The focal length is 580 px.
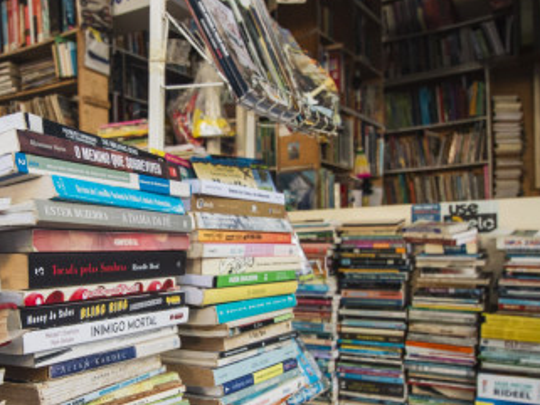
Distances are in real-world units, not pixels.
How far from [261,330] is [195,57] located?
2.15 meters

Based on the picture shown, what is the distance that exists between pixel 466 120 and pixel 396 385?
345 cm

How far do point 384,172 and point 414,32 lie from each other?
1.24 metres

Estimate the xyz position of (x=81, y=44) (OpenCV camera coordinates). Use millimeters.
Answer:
(-1015, -840, 3053)

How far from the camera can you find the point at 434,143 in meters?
5.57

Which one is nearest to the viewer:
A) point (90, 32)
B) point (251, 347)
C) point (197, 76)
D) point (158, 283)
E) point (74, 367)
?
point (74, 367)

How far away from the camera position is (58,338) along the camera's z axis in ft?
2.33

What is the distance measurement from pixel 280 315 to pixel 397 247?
51.9 inches

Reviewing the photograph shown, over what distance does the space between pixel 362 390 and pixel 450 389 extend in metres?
0.33

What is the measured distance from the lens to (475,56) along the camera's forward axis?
553cm

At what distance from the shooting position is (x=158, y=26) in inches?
54.3

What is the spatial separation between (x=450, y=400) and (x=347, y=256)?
2.27 feet

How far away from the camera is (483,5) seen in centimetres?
563

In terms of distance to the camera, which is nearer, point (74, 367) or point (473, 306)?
point (74, 367)

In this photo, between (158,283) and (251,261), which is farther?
(251,261)

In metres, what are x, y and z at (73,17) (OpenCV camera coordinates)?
(-1.07, -0.99, 3.08)

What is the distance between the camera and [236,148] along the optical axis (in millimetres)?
2895

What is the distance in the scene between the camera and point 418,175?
569cm

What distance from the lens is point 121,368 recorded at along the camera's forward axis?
82 centimetres

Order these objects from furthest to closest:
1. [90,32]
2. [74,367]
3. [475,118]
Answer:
[475,118]
[90,32]
[74,367]

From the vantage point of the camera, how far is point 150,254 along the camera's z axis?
35.9 inches

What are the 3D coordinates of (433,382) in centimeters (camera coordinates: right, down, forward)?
(63, 73, 242)

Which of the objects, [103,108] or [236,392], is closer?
[236,392]
